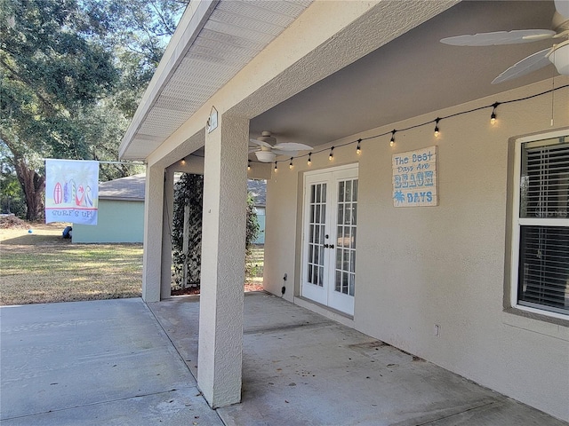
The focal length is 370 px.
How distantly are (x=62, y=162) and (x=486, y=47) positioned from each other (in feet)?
19.5

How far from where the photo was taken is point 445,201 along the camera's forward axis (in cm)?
379

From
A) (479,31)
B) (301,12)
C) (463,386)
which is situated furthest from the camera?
(463,386)

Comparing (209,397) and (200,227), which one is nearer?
(209,397)

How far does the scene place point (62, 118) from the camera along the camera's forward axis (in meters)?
12.3

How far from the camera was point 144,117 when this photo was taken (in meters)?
3.90

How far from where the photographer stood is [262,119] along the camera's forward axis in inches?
171

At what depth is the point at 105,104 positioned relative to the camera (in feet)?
47.4

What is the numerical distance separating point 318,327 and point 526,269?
8.89ft

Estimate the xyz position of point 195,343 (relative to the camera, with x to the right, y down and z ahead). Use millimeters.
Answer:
(-1055, 1538, 4312)

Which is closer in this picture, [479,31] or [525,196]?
[479,31]

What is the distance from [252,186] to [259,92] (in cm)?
1504

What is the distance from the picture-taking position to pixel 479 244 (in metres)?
3.44

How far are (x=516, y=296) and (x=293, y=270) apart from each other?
3830 millimetres

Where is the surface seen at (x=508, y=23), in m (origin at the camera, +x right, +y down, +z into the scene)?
(1.34, -1.14, 2.20)

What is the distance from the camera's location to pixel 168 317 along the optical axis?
211 inches

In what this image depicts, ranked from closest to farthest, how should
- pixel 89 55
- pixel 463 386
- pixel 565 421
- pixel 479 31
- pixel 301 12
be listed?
pixel 301 12, pixel 479 31, pixel 565 421, pixel 463 386, pixel 89 55

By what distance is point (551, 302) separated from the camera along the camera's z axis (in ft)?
10.0

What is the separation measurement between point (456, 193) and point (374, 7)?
2.64 metres

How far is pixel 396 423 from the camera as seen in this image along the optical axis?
2664 mm

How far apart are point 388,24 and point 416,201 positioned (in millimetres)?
2766

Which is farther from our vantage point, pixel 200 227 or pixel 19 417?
pixel 200 227

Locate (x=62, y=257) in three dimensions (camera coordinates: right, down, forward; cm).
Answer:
(-692, 140, 1139)
